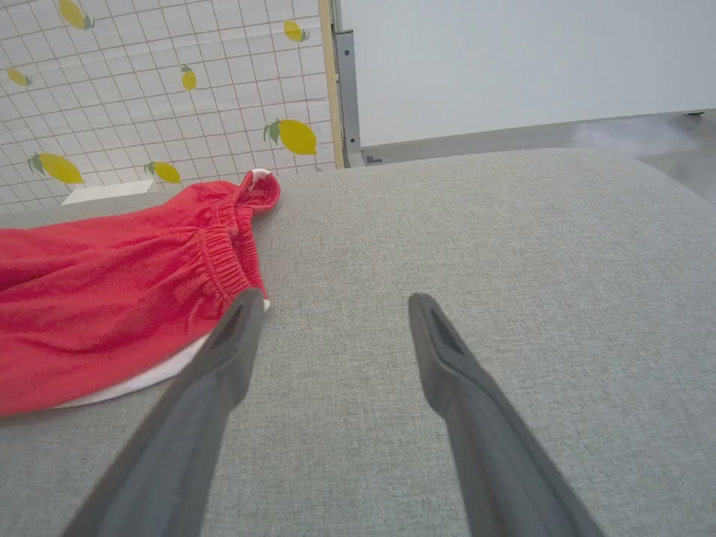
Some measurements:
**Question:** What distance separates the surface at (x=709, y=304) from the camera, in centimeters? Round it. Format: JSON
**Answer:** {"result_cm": 24}

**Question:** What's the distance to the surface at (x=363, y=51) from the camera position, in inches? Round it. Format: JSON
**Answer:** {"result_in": 36}

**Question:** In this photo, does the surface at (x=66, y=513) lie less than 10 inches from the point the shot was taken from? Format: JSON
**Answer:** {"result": true}

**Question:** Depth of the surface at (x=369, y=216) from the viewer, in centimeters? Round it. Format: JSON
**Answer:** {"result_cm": 31}

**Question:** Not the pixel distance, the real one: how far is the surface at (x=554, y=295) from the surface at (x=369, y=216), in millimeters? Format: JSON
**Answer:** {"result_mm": 147}

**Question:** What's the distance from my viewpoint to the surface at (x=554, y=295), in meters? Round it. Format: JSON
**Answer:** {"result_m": 0.24}

